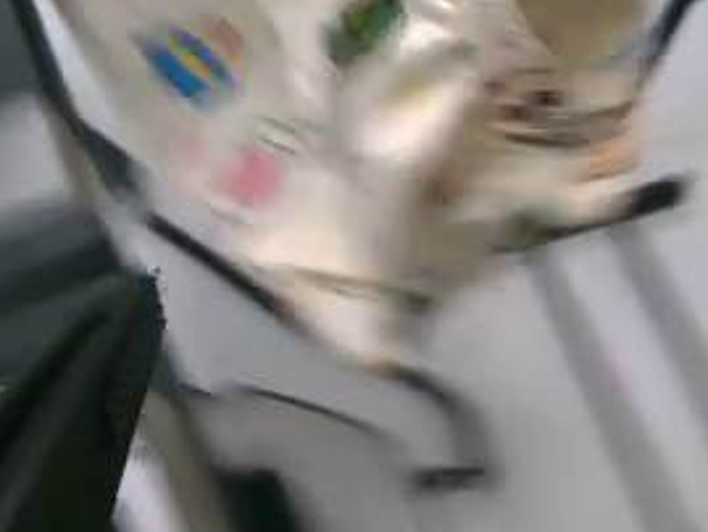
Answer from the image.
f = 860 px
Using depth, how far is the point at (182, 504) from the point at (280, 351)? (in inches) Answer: 32.2
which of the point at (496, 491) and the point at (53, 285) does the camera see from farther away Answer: point at (496, 491)
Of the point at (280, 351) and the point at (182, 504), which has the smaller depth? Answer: point at (182, 504)
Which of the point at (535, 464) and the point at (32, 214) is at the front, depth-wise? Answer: point at (32, 214)
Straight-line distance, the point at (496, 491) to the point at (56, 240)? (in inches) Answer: 32.2
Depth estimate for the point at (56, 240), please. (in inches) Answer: 13.7
